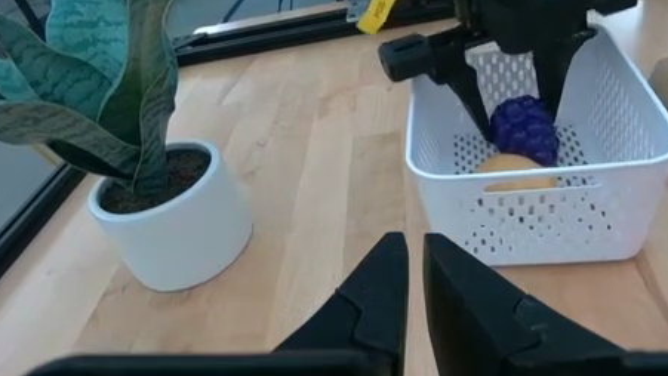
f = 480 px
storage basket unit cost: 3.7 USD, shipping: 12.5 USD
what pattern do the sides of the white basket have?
Rows of small perforated holes

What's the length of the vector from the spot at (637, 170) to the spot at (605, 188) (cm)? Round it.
around 2 cm

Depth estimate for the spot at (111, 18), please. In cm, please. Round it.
around 34 cm

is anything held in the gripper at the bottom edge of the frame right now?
No, the black fingers at the bottom of the frame aren't holding anything.

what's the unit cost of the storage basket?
3.7 USD

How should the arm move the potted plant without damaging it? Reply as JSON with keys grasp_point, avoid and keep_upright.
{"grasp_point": "sides of the white pot", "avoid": "squeezing or pulling the leaves", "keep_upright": true}

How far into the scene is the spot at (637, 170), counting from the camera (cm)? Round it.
around 24 cm

